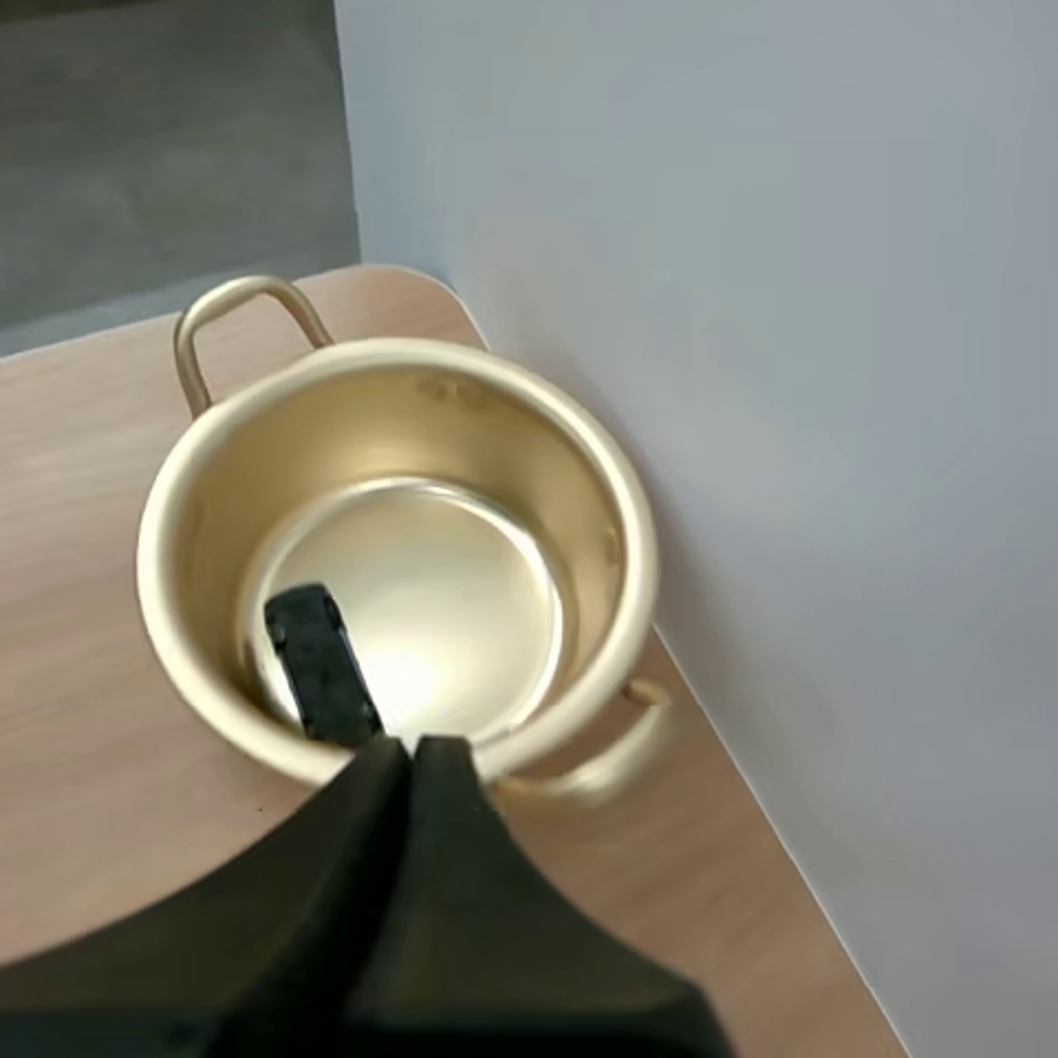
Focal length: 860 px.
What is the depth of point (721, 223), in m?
0.215
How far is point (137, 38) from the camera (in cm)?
163.0
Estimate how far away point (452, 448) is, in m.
0.336
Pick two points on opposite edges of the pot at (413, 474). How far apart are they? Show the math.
True size ≈ 16.4 cm
Edges: (141, 520), (656, 557)
Apparent size = √((656 - 141)² + (557 - 520)²) = 516 px
